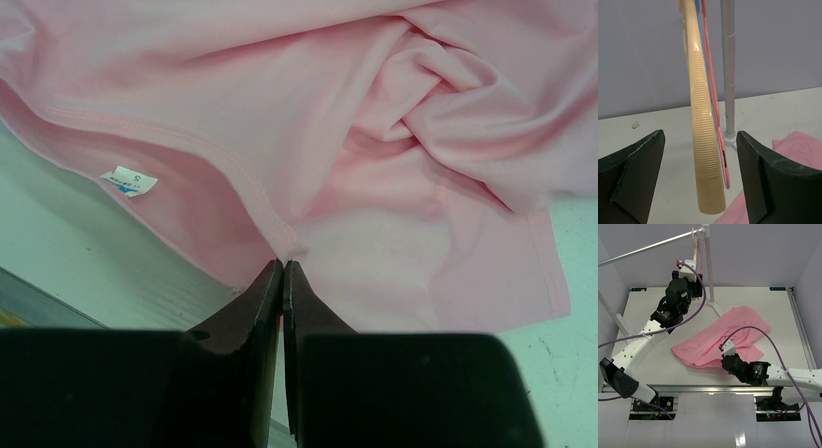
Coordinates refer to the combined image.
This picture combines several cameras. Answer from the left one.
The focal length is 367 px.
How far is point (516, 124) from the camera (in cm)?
25.8
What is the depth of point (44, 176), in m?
0.229
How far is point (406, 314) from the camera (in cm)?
25.7
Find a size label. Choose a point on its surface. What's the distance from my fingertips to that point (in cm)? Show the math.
Where the fingertips would meet: at (284, 270), depth ≈ 14.9 cm
Size label: at (129, 179), depth ≈ 22.9 cm
Ahead = object depth - fingertip depth = 22.9 - 14.9 = 8.0 cm
Right of the fingertips ≈ -10.1 cm
Down from the fingertips ≈ -4.8 cm
Distance = √(ahead² + right² + down²) = √(8.0² + (-10.1)² + (-4.8)²) = 13.7 cm
